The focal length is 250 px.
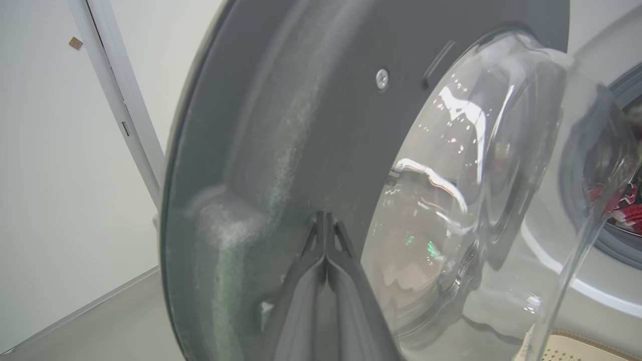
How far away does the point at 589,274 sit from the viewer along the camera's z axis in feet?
1.191

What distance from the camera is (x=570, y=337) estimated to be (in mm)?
383
